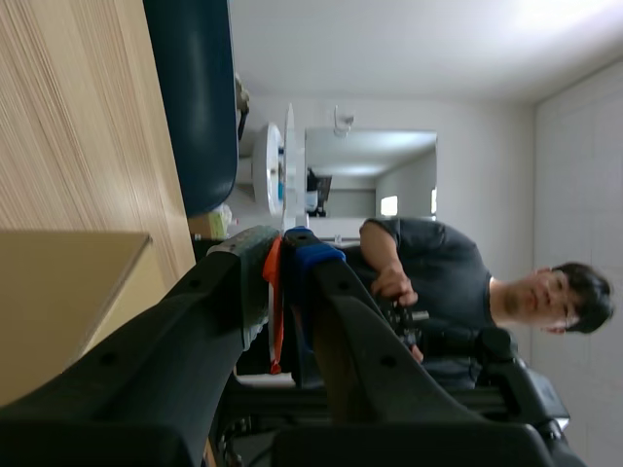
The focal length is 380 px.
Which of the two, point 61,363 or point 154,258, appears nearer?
point 61,363

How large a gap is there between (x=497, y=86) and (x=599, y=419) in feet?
6.44

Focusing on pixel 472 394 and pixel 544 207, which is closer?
pixel 472 394

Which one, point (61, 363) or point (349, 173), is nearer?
point (61, 363)

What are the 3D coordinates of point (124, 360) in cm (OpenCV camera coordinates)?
(-3.2, 2.1, 6.2)

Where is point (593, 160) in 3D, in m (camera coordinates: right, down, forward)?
(1.509, -0.388, 2.058)

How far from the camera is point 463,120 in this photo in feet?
8.39

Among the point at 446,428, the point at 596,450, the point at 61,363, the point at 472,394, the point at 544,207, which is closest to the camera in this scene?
the point at 446,428

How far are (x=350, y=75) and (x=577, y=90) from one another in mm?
1313

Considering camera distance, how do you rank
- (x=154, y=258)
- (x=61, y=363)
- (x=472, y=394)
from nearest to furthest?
(x=61, y=363) < (x=154, y=258) < (x=472, y=394)

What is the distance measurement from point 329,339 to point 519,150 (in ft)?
9.43

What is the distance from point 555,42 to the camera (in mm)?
1788

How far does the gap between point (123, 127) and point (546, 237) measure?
104.85 inches

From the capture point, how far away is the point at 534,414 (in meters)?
0.78

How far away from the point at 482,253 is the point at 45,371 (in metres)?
2.75

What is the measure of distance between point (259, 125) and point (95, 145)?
7.839 feet

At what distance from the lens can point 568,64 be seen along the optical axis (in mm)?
1996

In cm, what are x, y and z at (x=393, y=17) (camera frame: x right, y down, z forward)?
(33.5, -93.8, 166.2)

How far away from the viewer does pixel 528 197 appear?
2.56 meters

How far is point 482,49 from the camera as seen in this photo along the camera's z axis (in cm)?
188.6

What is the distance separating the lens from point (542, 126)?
8.109ft

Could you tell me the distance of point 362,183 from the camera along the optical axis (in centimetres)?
309.7

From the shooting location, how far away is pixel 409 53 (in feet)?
6.46
